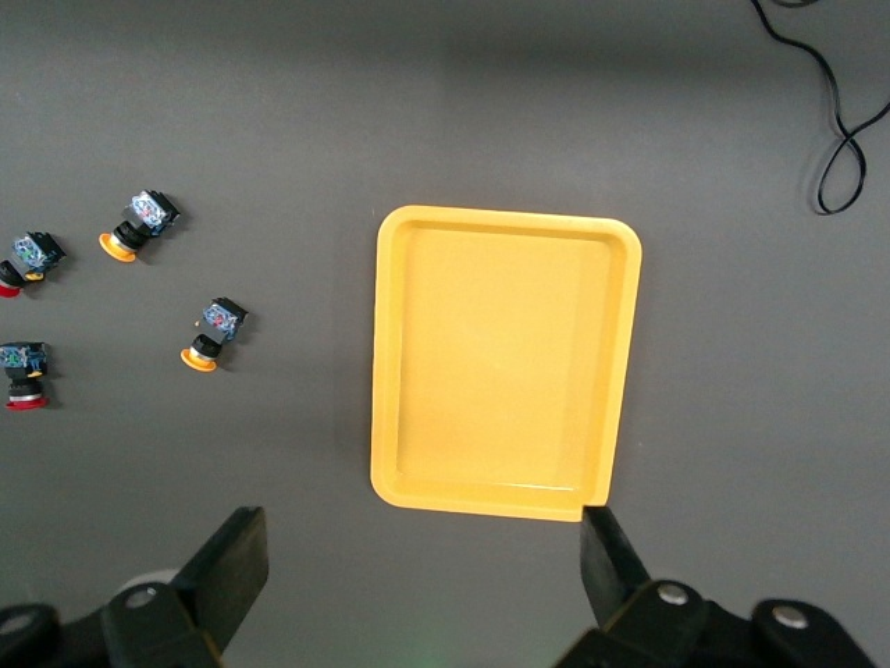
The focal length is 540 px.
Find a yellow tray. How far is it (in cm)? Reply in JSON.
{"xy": [499, 362], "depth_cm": 59.7}
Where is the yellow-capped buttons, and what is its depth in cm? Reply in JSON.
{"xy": [139, 224], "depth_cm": 57.7}
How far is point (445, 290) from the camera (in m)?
0.582
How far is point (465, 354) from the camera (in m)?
0.597
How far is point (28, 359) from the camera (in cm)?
60.8
